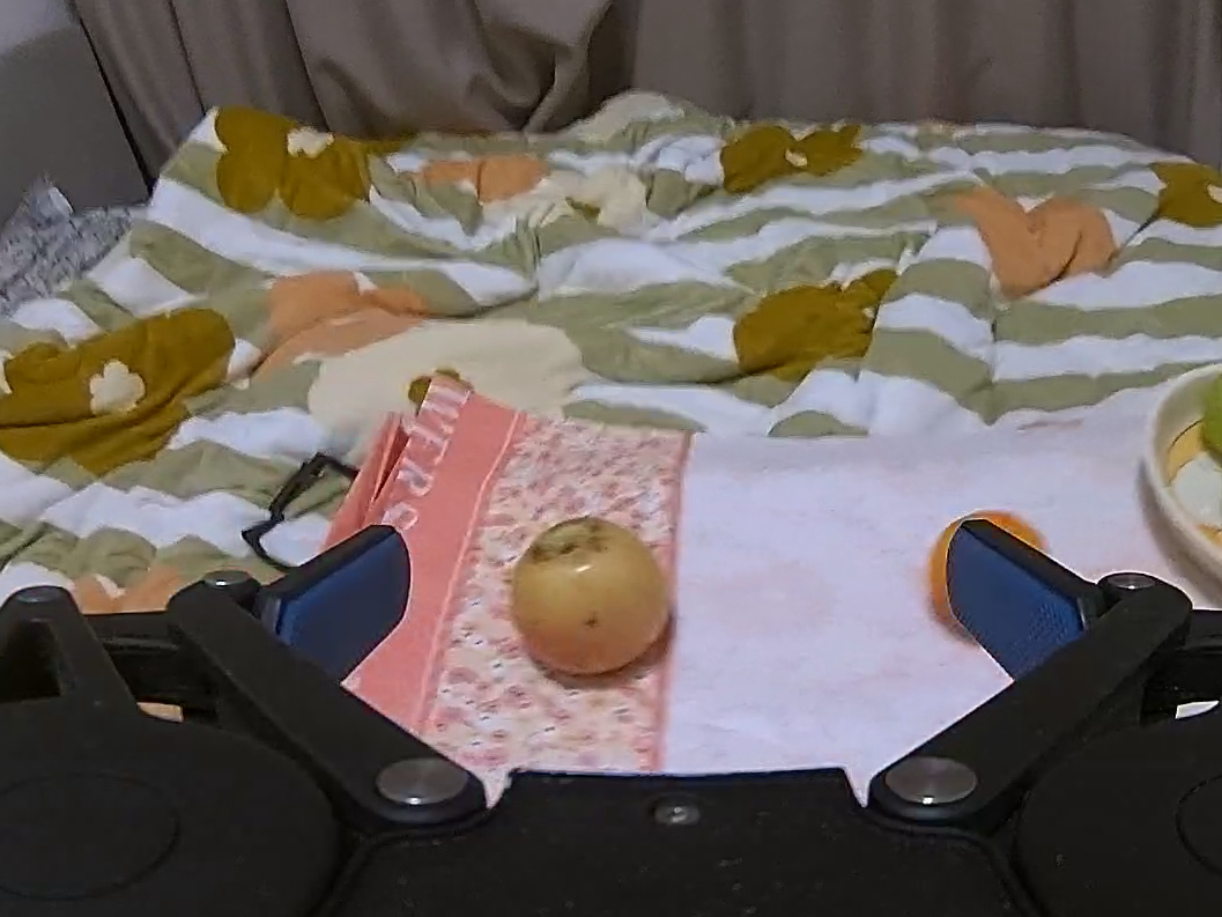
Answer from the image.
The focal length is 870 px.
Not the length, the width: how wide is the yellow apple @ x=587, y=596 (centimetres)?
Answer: About 7.4 centimetres.
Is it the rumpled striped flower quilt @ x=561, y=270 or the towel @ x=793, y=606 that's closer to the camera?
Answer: The towel.
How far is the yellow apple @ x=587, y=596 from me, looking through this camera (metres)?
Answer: About 0.363 metres.
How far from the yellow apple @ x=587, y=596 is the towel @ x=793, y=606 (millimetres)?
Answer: About 110 millimetres.
